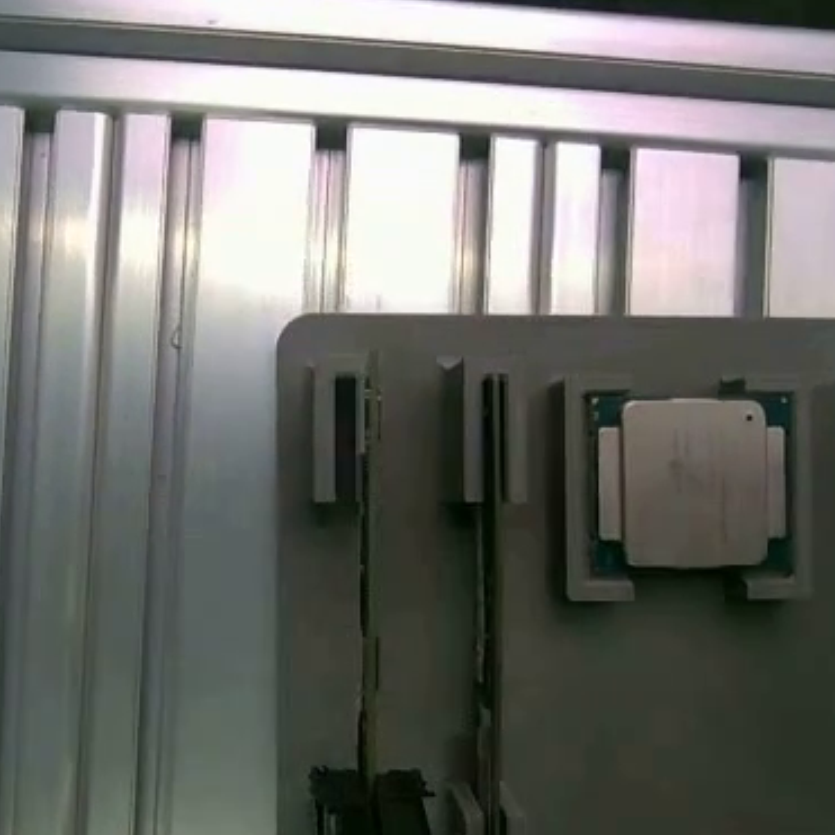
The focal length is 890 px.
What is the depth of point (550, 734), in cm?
23.4
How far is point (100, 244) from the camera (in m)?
0.241
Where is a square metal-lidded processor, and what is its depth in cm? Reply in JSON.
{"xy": [696, 455], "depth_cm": 22.4}
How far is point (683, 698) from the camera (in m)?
0.236
